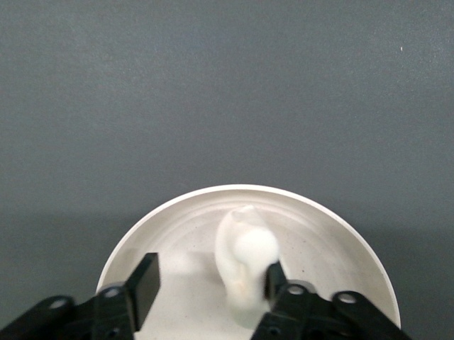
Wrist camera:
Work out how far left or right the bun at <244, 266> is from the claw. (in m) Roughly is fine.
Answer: right by 0.02 meters
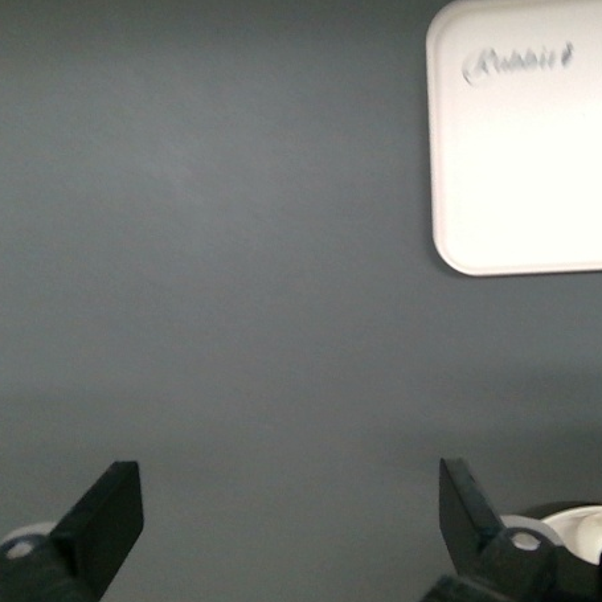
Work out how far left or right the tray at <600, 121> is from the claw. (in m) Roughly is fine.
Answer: right by 0.23 meters
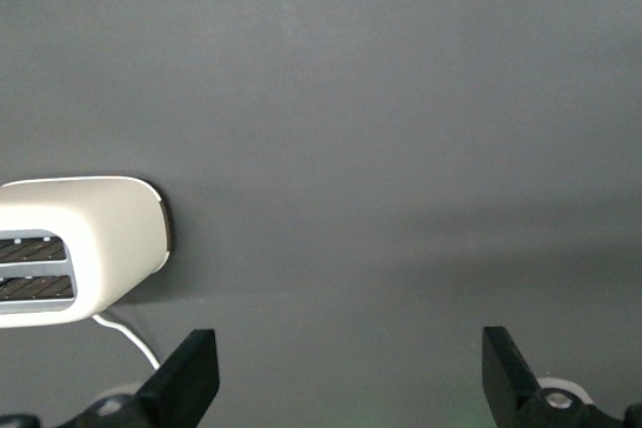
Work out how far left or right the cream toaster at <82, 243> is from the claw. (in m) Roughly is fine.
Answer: left by 0.29 meters
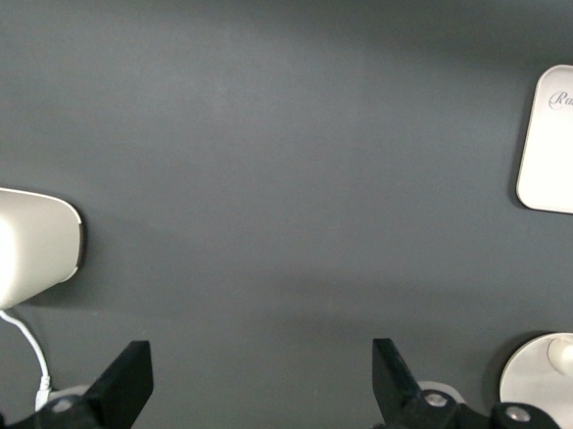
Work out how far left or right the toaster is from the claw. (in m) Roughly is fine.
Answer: left by 0.31 meters
